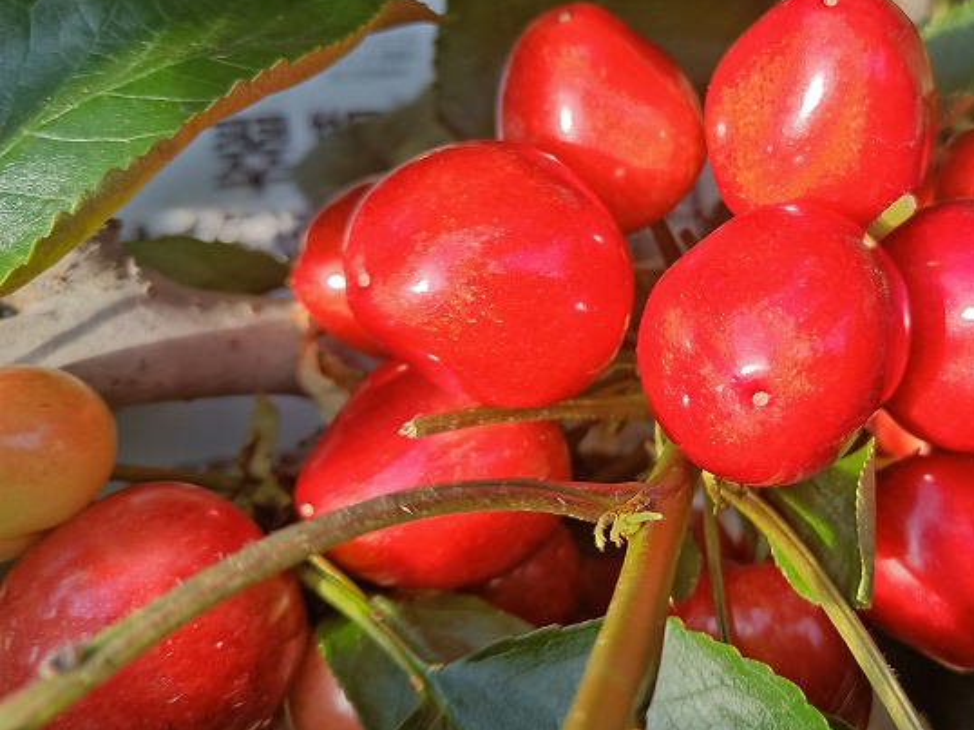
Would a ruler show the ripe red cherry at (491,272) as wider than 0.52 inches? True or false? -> True
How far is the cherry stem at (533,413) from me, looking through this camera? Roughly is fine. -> 0.14 metres
